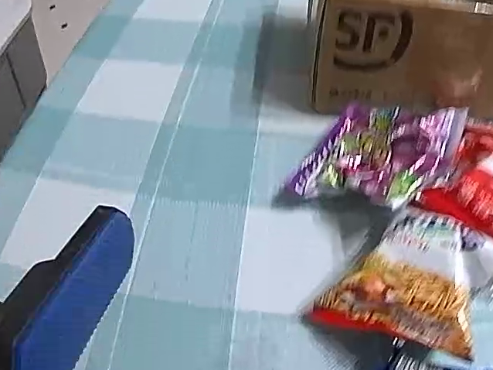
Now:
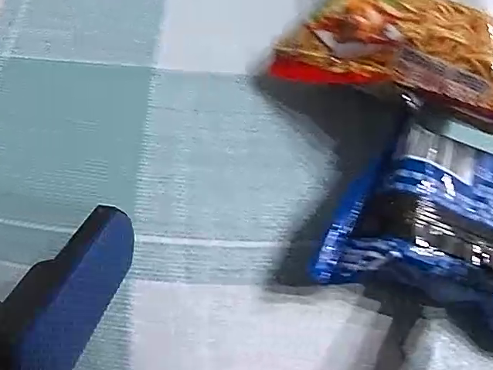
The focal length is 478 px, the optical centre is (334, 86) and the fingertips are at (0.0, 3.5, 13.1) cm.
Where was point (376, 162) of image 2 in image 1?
out of view
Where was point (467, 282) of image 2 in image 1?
out of view
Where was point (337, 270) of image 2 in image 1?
out of view
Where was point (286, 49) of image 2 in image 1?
[322, 301]
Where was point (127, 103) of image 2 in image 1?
[216, 331]
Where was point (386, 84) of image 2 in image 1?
[384, 330]
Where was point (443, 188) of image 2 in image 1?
out of view
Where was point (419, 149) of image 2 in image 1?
out of view
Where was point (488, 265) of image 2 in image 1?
out of view
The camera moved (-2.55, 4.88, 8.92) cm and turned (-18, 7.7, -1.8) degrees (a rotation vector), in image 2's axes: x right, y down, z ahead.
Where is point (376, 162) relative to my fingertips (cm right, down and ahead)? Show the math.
Same point in image 1: out of view, so can't triangulate
Estimated depth ≈ 14.8 cm
Right of the camera = (x - centre x) × depth / focal length = (376 - 334) × 14.8 / 478 = 1.3 cm
Down from the camera = (y - centre y) × depth / focal length = (162 - 86) × 14.8 / 478 = 2.4 cm
From the fingertips = (right, down, depth) - fingertips = (1.3, 2.4, 14.8) - (0.0, 3.5, 13.1) = (1.3, -1.1, 1.7) cm
Between the fingers? no
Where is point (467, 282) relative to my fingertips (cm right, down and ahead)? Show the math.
Same point in image 1: out of view, so can't triangulate
Estimated depth ≈ 12.4 cm
Right of the camera ≈ 3.8 cm
Down from the camera ≈ 5.5 cm
From the fingertips = (right, down, depth) - fingertips = (3.8, 5.5, 12.4) - (0.0, 3.5, 13.1) = (3.8, 2.0, -0.7) cm
Between the fingers? maybe
